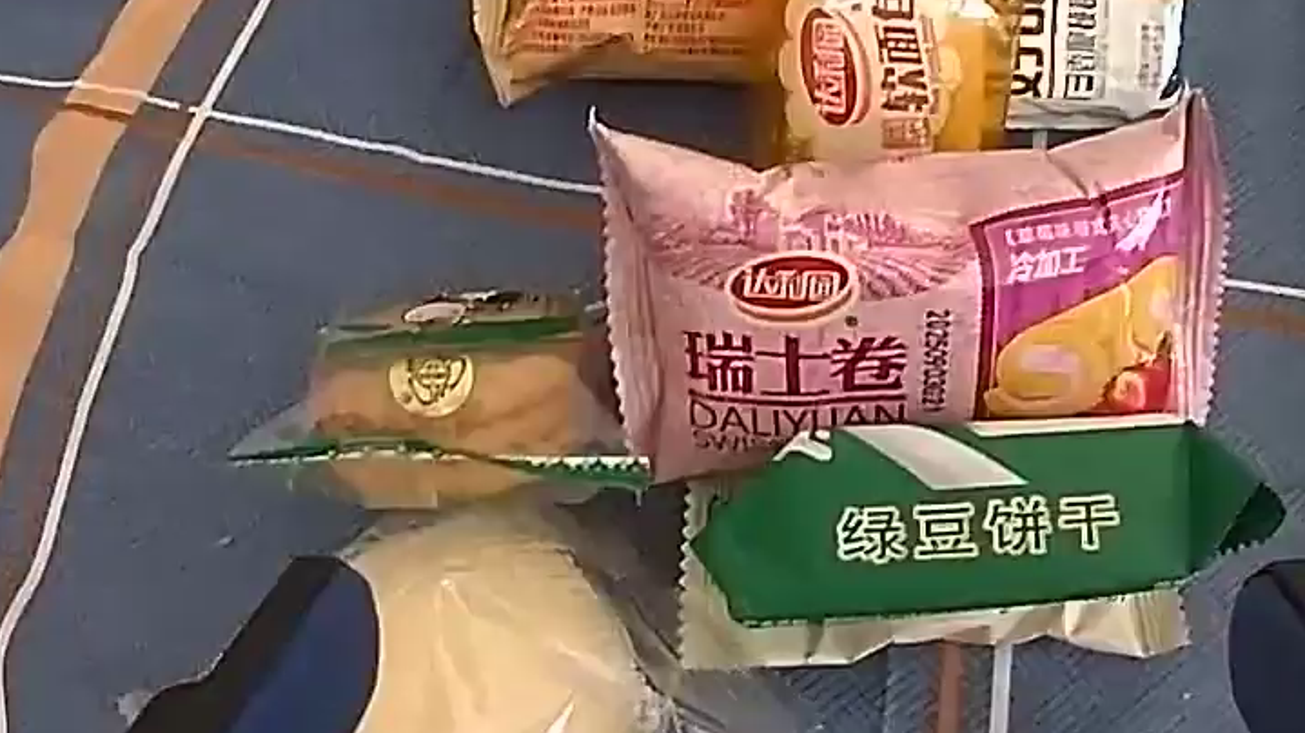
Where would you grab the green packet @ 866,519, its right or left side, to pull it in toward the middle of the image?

Left.

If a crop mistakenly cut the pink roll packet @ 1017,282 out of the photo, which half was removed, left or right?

Right.

